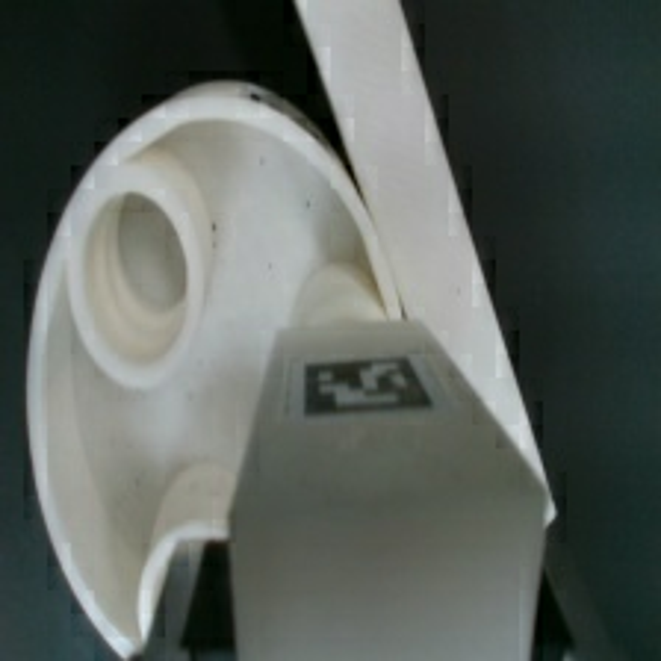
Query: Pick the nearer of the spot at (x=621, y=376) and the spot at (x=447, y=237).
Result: The spot at (x=447, y=237).
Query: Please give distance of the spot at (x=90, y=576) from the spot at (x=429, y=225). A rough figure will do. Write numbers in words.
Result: One hundred twelve millimetres.
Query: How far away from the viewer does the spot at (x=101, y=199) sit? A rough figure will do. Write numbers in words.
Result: One hundred sixteen millimetres.
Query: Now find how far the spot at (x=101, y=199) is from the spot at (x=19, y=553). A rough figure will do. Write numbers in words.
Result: Ninety-three millimetres.
